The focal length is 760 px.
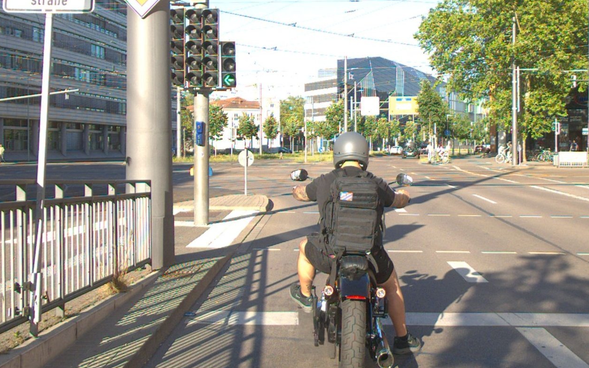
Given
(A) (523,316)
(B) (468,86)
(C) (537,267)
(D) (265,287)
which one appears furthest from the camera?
(B) (468,86)

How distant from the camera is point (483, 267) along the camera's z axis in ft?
31.7

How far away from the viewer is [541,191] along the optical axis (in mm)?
24611

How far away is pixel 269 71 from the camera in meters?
43.9

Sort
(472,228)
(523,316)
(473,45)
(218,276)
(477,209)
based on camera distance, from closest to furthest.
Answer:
1. (523,316)
2. (218,276)
3. (472,228)
4. (477,209)
5. (473,45)

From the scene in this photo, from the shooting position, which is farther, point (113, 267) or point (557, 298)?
point (557, 298)

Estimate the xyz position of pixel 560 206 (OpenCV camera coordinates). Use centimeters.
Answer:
(676, 56, 1906)

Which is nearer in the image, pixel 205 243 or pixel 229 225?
pixel 205 243

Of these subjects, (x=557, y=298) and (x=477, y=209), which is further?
(x=477, y=209)

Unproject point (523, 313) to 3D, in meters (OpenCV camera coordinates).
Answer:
(2.12, 1.14, 6.98)

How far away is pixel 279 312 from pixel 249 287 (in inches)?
248

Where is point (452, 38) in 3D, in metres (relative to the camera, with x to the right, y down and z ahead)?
(13.23, -11.62, 62.61)

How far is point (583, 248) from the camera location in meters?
11.4

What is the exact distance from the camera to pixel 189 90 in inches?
548

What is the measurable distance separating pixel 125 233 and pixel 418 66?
1455 inches

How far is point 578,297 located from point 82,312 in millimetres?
4858

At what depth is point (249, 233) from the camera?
42.5 feet

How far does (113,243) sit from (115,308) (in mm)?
886

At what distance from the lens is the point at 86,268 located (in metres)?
6.05

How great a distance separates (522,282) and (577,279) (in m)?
0.72

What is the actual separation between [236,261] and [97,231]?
3.73m

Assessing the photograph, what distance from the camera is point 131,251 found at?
24.6 ft

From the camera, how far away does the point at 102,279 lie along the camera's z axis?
6636 mm
